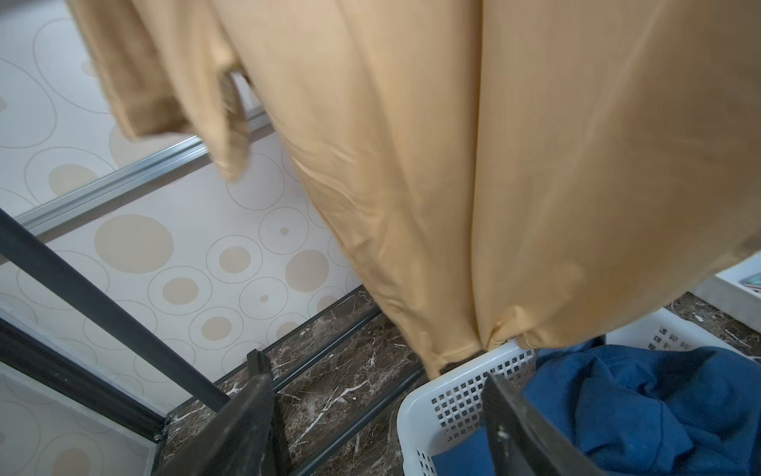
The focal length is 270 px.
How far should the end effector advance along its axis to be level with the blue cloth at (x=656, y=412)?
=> roughly 68 mm
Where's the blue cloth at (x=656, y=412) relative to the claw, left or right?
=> right
